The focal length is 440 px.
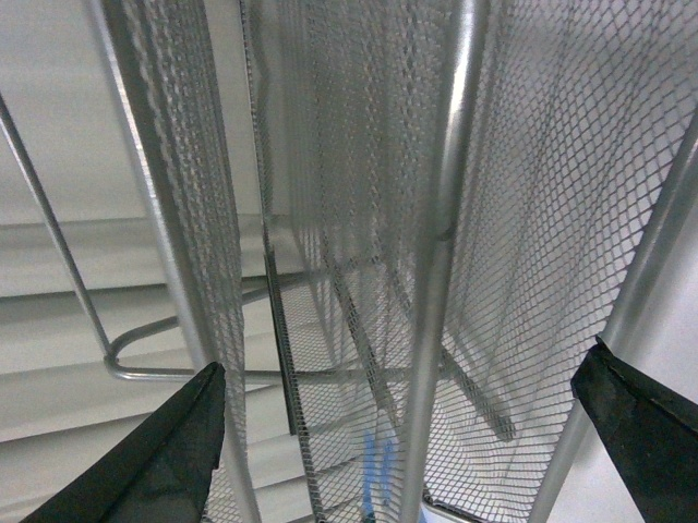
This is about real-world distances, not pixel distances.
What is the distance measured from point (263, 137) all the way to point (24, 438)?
41.0cm

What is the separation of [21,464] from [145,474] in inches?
21.71

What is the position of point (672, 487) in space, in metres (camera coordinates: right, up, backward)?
(0.057, -0.039, -0.076)

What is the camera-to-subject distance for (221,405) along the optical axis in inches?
3.83

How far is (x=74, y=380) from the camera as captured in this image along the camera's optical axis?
17.42 inches

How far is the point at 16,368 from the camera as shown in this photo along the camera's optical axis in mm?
416

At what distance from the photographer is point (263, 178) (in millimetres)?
412

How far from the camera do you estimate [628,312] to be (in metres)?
0.121

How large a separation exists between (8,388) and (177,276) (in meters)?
0.452

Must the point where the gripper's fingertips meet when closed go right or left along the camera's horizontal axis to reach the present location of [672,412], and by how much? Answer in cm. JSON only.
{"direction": "right", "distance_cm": 4.9}

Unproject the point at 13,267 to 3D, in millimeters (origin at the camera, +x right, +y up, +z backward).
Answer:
(-288, 0, -369)

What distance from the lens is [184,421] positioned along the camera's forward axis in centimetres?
7.9

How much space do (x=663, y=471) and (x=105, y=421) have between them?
528mm

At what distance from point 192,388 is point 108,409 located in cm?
46.4

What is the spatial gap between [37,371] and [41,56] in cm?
29.2

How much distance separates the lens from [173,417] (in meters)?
0.079

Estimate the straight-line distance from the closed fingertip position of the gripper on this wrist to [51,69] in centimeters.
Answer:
36.4

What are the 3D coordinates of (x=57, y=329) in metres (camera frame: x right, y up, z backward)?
(-0.277, -0.059, -0.408)

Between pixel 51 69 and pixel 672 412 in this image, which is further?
pixel 51 69

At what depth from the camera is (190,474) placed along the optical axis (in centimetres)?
8.2

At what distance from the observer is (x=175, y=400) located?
8.4 centimetres
